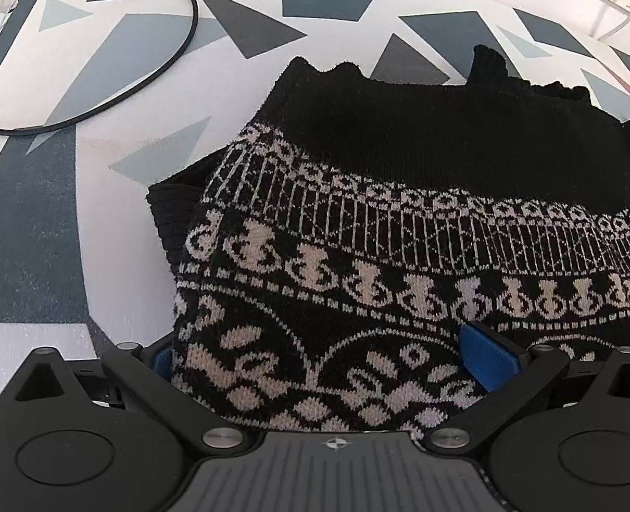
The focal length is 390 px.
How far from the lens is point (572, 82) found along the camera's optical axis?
281mm

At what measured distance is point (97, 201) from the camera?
0.569ft

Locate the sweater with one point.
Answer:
(438, 213)

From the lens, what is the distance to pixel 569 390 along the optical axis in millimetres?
79

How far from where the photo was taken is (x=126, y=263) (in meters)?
0.16

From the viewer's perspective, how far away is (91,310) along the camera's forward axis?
0.15 m

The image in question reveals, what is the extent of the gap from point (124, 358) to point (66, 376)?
1.7cm

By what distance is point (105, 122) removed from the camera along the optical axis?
19.7 centimetres

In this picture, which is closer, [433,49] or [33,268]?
[33,268]

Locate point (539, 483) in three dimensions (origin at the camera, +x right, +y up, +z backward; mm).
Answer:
(34, -36, -45)

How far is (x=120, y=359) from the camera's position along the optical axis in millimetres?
87

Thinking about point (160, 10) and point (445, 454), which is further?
point (160, 10)

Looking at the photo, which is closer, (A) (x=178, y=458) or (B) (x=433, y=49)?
(A) (x=178, y=458)

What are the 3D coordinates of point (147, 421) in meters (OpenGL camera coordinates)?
(-0.032, -0.031, -0.063)

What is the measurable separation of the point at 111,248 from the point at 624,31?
617 mm

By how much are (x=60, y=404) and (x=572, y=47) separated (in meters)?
0.50

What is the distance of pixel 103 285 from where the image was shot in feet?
0.51

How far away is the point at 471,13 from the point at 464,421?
0.38m
